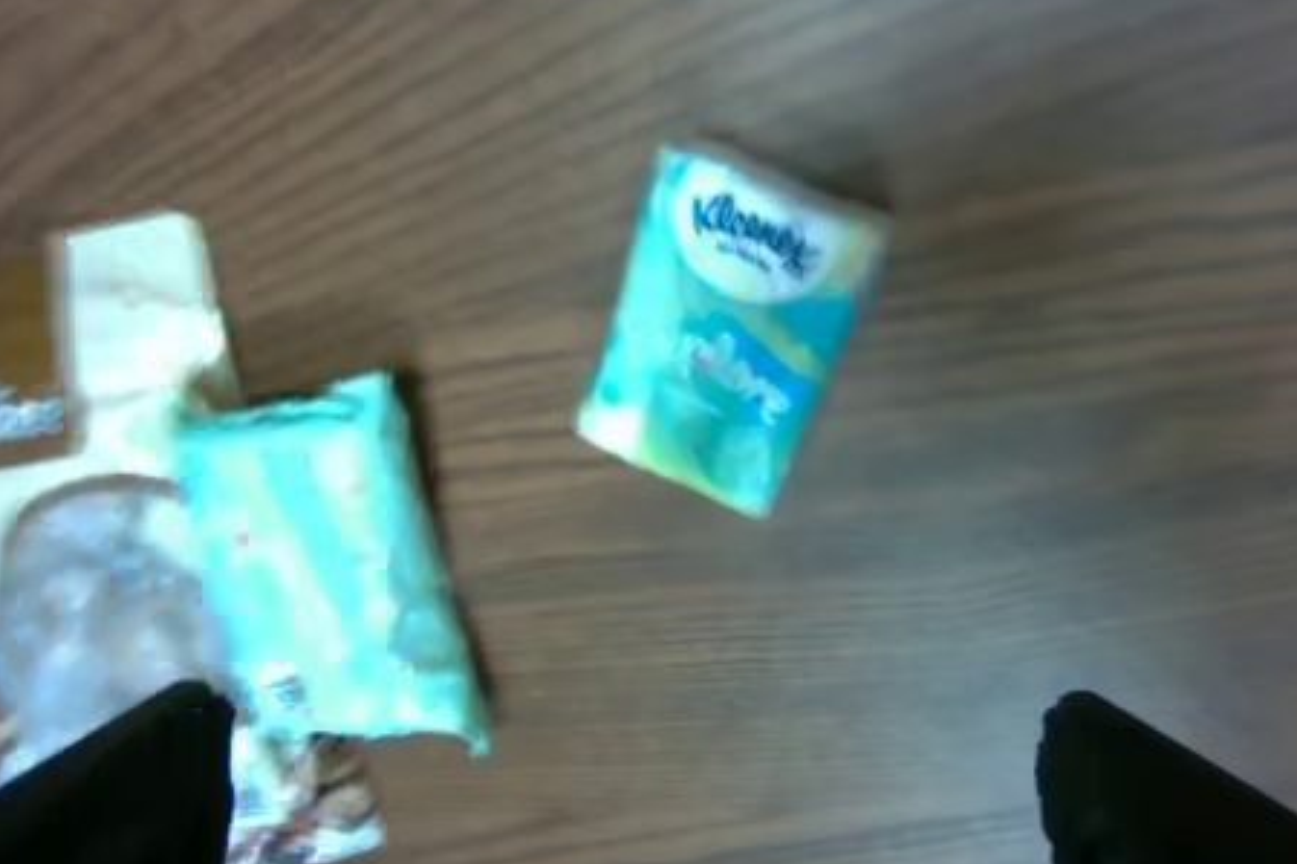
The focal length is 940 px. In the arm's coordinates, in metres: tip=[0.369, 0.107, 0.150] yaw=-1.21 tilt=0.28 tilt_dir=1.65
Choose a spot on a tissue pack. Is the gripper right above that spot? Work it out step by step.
Tissue pack: at (729, 330)
Going straight down, the gripper lands at: (806, 365)
Error right in the image ≈ -0.018 m
Error up in the image ≈ 0.007 m
Image right, in the arm's axes = (cos(yaw), sin(yaw)) = (cos(-1.21), sin(-1.21)) = (0.353, -0.936)
Image up, in the arm's axes = (-sin(yaw), cos(yaw)) = (0.936, 0.353)
Move = error right × image right + error up × image up = -0.018 × (0.353, -0.936) + 0.007 × (0.936, 0.353) = (0.000, 0.019) m
Goal = tip + move = (0.369, 0.107) + (0.000, 0.019) = (0.369, 0.126) m
Length of the move = √(0.000² + 0.019²) = 0.019 m
Lined up (within 0.02 m)? 0.019 < 0.02, so yes
